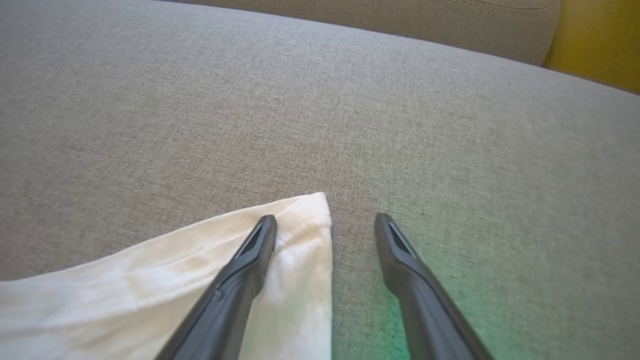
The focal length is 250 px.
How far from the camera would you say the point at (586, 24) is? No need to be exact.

Around 26 centimetres

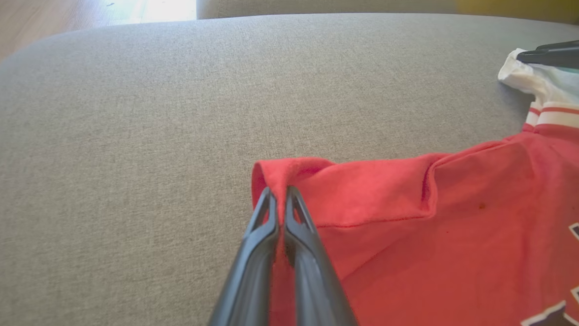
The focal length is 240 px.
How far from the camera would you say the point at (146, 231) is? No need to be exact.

Around 13 centimetres

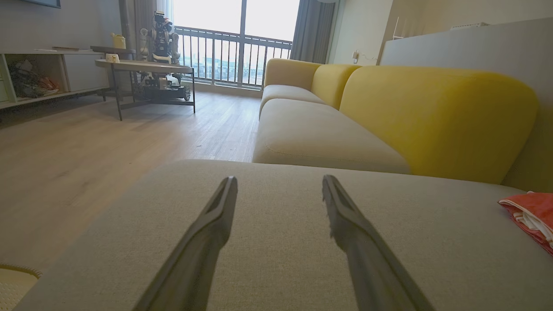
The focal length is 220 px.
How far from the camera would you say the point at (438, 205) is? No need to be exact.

Around 41 centimetres

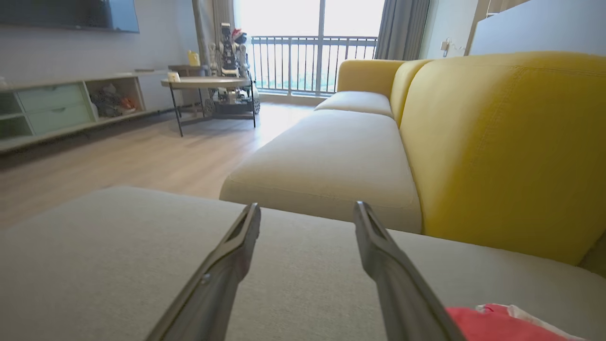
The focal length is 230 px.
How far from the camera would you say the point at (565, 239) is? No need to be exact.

Around 40 centimetres

